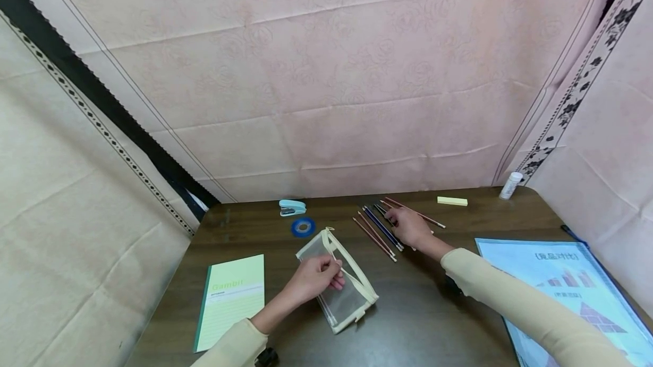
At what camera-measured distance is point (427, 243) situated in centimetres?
54.0

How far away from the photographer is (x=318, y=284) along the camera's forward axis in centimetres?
45.7

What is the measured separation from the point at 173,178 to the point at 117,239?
21.2 cm

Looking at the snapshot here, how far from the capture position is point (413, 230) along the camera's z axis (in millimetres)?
568

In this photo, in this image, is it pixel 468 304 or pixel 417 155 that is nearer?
pixel 468 304

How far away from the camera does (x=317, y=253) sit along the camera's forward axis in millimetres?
611

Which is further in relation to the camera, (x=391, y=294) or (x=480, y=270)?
(x=391, y=294)

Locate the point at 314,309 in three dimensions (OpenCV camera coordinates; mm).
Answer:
(-25, 304, 548)

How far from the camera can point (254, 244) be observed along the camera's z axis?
0.69m

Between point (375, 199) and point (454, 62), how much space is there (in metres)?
0.45

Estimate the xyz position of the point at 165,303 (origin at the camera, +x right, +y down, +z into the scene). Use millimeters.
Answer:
(-378, 314, 594)

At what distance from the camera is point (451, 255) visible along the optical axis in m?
0.48

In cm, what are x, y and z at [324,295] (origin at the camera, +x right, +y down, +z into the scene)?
(-0.4, 26.5, 54.1)

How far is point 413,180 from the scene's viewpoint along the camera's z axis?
0.74m

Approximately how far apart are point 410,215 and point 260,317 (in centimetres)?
39.2

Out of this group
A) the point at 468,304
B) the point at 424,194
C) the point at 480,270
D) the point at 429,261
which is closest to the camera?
the point at 480,270

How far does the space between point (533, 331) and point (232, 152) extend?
68.1 centimetres

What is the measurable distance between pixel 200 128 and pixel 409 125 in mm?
473

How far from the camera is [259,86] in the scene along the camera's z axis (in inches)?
19.32

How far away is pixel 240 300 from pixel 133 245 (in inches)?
11.34

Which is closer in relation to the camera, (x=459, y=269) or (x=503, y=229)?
(x=459, y=269)

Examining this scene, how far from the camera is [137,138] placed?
1.906 feet

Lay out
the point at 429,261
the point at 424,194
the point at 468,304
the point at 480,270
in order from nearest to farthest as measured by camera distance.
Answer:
the point at 480,270 → the point at 468,304 → the point at 429,261 → the point at 424,194
